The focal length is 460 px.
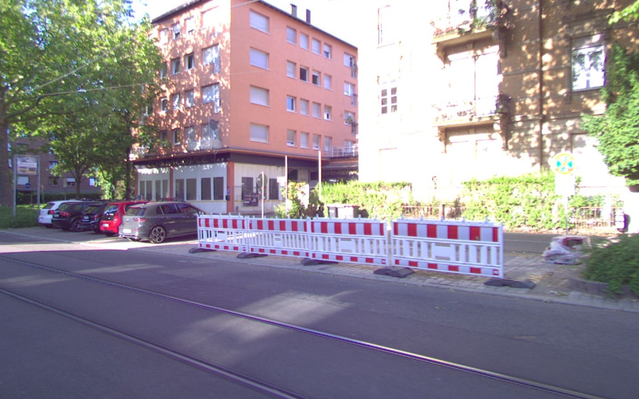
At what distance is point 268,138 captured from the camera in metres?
36.2

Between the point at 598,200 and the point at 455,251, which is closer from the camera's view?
the point at 455,251

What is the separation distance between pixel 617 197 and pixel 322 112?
29084mm

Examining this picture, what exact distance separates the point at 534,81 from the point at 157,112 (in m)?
29.3

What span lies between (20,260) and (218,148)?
22.3 metres

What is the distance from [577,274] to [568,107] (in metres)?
13.2

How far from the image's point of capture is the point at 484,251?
12735mm

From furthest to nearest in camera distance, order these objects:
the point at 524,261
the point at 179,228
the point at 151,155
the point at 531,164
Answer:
the point at 151,155
the point at 531,164
the point at 179,228
the point at 524,261

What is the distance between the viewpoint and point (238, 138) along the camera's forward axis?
1317 inches

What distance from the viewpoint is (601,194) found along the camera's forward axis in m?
16.1

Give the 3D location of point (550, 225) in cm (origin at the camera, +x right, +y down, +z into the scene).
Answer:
(814, 89, 1691)

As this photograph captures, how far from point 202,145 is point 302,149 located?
9.68m

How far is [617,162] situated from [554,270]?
29.7 ft

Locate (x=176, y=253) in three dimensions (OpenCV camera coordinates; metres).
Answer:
(-4.33, 1.56, 13.78)

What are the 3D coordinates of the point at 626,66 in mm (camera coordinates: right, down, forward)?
(9488, -4017, 14826)

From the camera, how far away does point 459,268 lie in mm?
8813

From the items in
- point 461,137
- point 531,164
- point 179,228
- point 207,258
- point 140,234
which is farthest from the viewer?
point 461,137

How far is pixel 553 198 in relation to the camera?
16.8 meters

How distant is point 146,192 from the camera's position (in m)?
41.0

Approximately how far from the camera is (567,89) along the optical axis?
64.6 feet

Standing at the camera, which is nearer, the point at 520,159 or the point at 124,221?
the point at 124,221

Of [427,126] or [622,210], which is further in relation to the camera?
[427,126]

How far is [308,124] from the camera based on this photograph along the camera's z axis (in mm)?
40362
